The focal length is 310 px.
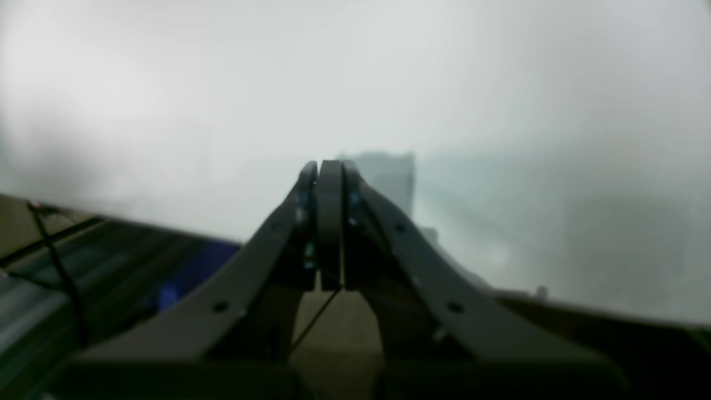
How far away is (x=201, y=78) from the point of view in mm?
137

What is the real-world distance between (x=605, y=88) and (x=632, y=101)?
12 millimetres

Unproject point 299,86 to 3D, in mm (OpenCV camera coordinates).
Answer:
(-25, -50, 133)

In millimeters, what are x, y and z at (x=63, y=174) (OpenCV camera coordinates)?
(-163, -15, 167)

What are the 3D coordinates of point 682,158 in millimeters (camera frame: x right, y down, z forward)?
(134, -17, 123)

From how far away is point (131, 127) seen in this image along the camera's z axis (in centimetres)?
15.1

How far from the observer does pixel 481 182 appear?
137 millimetres

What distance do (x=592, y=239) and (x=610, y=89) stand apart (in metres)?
0.066

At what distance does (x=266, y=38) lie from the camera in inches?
5.01

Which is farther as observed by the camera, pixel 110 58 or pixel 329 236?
pixel 110 58

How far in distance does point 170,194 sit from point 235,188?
0.126ft

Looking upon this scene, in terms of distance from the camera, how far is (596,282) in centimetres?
14.8

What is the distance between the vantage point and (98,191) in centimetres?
16.8

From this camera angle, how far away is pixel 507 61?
0.388 ft

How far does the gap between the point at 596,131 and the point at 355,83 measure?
0.331 ft

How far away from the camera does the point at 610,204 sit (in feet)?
0.437

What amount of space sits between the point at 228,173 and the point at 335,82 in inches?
2.78

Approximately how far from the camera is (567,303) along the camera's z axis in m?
0.154

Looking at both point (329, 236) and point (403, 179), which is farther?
point (403, 179)

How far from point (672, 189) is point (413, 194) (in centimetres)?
10.9
